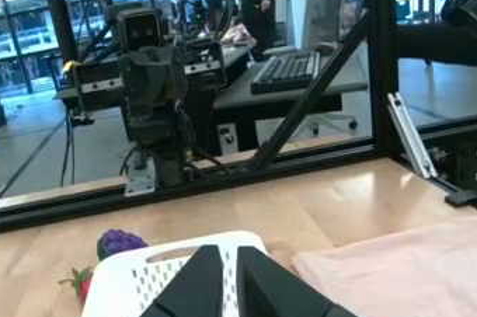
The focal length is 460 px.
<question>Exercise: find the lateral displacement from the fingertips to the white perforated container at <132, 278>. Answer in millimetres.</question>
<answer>Looks like 64 mm to the left.</answer>
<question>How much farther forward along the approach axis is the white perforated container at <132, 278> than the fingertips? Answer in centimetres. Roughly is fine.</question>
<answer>27 cm forward.</answer>
